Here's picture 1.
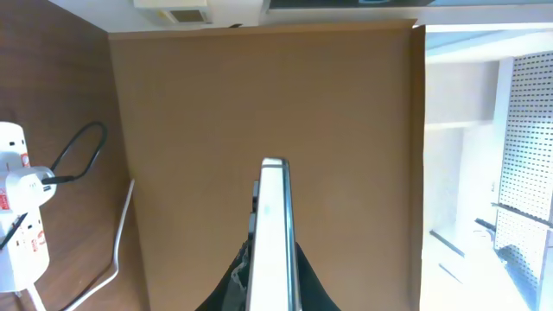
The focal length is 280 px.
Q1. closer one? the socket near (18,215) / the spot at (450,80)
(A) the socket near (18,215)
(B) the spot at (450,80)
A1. (A) the socket near (18,215)

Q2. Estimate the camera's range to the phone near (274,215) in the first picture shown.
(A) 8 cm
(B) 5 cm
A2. (A) 8 cm

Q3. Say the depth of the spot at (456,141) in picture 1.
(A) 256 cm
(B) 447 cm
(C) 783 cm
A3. (A) 256 cm

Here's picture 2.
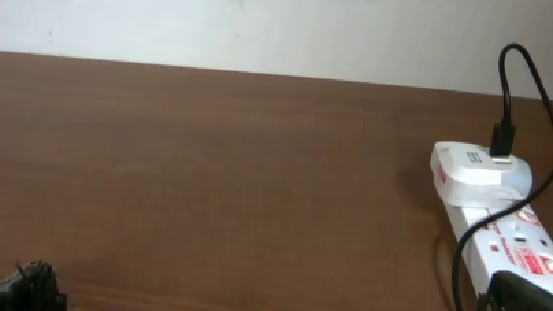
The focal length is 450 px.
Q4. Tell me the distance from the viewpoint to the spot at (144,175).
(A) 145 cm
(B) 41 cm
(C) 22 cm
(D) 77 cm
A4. (B) 41 cm

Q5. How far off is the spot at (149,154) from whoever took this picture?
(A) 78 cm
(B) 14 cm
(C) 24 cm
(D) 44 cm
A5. (D) 44 cm

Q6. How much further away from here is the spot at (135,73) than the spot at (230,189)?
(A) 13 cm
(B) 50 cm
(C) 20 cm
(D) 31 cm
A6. (C) 20 cm

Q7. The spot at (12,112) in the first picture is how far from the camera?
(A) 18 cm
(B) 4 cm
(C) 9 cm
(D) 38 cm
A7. (D) 38 cm

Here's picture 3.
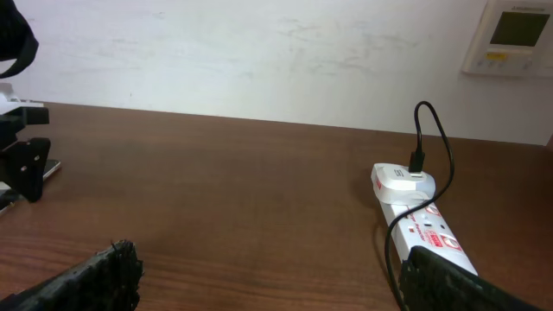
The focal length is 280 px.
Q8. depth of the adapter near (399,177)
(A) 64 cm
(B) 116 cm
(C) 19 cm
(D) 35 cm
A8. (D) 35 cm

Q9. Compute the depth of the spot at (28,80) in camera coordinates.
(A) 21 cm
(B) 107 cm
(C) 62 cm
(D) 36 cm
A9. (C) 62 cm

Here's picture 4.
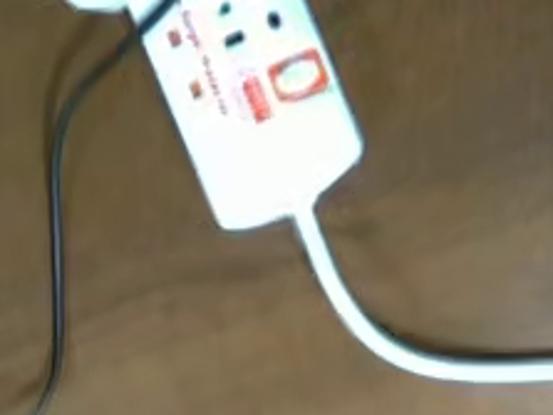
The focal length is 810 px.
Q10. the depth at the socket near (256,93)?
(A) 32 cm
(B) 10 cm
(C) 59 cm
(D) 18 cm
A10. (A) 32 cm

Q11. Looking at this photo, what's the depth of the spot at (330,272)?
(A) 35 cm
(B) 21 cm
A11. (A) 35 cm

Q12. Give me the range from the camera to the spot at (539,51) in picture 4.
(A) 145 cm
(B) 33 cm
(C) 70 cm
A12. (B) 33 cm

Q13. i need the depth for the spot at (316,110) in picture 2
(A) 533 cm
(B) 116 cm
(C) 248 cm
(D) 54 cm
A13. (D) 54 cm

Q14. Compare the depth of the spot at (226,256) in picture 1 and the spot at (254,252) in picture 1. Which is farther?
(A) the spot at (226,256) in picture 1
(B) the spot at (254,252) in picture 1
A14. (A) the spot at (226,256) in picture 1

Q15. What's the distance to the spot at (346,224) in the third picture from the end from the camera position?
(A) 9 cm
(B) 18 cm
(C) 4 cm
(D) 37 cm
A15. (D) 37 cm

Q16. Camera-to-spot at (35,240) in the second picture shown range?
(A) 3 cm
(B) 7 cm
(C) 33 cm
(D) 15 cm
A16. (C) 33 cm

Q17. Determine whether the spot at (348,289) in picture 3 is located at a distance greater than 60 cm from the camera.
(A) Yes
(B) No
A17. (B) No

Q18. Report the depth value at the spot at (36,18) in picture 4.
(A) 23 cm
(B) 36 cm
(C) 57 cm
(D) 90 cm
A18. (B) 36 cm

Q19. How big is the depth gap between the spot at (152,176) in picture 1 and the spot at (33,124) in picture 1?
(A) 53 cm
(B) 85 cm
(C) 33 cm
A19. (C) 33 cm

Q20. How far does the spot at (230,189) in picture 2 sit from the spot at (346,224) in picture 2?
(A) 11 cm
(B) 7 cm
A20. (A) 11 cm

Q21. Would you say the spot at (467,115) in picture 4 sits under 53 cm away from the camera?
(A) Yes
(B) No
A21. (A) Yes

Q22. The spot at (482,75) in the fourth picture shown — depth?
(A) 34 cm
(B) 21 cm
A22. (A) 34 cm

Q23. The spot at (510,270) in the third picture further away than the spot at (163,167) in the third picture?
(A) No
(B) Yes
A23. (A) No

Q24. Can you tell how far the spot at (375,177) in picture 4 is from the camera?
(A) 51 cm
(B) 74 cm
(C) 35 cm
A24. (C) 35 cm

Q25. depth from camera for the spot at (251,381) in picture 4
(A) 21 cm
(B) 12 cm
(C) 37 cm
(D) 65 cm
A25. (C) 37 cm

